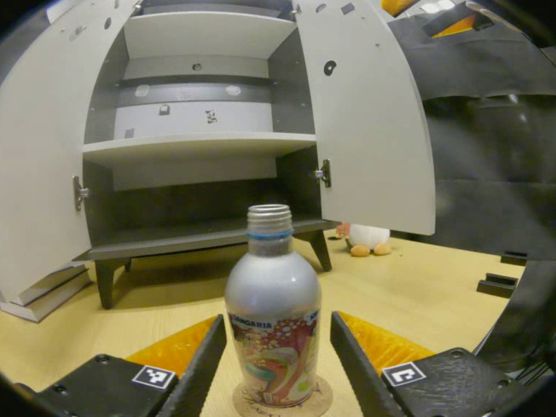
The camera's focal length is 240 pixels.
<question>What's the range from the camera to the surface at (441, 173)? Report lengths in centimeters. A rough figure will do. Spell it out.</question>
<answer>Eighty-nine centimetres</answer>
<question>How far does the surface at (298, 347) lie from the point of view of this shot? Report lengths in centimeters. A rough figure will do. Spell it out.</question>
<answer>Eleven centimetres</answer>
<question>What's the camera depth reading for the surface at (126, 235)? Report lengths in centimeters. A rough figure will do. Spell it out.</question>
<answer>Forty-two centimetres</answer>
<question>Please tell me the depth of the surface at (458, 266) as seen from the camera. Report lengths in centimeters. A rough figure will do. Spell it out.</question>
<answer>Forty centimetres</answer>
